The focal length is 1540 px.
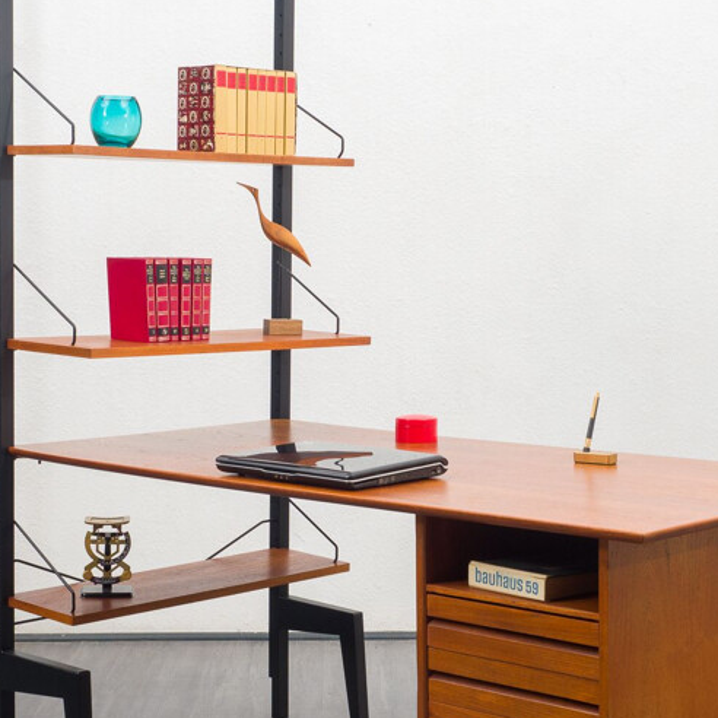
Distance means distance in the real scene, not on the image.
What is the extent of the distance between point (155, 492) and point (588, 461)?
2.03m

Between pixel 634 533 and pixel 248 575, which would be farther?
pixel 248 575

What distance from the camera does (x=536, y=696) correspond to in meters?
2.61

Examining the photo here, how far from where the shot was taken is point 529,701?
8.54 feet

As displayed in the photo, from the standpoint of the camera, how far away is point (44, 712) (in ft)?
13.5

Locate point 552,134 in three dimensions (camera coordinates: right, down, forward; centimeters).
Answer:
(61, -71, 486)

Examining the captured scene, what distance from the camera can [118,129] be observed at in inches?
135

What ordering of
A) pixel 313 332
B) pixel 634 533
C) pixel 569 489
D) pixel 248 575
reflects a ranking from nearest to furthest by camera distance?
1. pixel 634 533
2. pixel 569 489
3. pixel 248 575
4. pixel 313 332

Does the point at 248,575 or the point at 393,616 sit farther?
the point at 393,616

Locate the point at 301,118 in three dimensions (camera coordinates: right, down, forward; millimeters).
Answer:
(-182, -757, 4877)

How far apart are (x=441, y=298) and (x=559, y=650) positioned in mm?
2432

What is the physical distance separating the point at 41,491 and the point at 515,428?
151cm

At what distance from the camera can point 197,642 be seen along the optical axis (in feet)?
16.0

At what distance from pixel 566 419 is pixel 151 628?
1486mm

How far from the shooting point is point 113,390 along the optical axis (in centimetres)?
486

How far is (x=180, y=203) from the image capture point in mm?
4821

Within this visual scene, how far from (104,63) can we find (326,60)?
2.25 feet

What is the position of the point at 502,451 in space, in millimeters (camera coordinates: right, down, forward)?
(322, 208, 3441)

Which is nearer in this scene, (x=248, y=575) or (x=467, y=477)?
(x=467, y=477)

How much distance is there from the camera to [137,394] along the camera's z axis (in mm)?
4873

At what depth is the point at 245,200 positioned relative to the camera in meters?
4.86

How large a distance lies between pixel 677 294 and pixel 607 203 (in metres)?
0.36

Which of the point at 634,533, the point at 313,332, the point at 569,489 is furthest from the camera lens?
the point at 313,332
